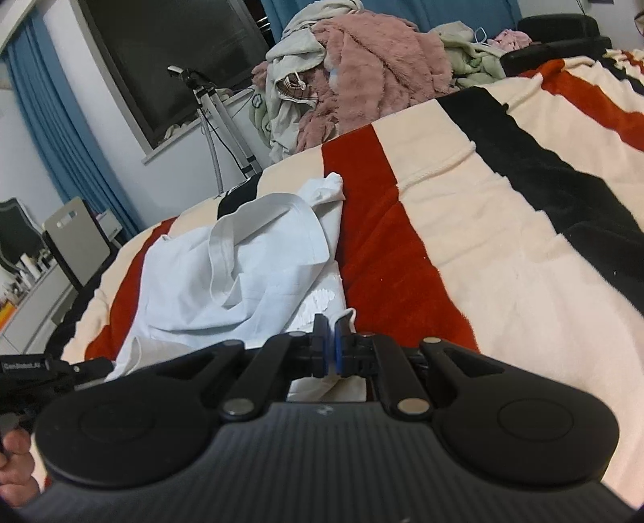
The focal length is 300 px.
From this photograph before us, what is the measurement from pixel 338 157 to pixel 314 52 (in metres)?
0.716

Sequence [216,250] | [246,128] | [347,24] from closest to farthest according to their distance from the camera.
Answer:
1. [216,250]
2. [347,24]
3. [246,128]

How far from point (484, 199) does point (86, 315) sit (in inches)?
24.49

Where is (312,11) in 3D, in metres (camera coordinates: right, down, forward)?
(-0.059, -0.964, 0.914)

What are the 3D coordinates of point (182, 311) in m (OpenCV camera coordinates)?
(-0.114, 0.047, 0.212)

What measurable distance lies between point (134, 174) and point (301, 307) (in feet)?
6.082

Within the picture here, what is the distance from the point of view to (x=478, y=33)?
99.8cm

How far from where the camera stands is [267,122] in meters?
1.212

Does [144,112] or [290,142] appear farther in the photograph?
[144,112]

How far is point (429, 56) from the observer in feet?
2.688

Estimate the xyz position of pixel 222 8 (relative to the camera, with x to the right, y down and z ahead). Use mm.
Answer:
(-572, -1327, 1154)

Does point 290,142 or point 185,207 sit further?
point 185,207

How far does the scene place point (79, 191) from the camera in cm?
138.3

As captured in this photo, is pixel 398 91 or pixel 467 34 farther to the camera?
pixel 467 34

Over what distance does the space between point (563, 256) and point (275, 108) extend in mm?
1086

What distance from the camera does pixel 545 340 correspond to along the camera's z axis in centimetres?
12.9

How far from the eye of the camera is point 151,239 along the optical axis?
1.741 ft

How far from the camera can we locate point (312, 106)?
97.6cm

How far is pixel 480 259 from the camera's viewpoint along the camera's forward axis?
19.5 cm

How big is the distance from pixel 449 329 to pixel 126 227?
1.965m

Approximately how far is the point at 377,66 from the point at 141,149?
142.5 cm

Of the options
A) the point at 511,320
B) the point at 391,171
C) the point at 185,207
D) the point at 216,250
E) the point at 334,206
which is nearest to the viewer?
the point at 511,320

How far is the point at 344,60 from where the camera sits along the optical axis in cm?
80.8
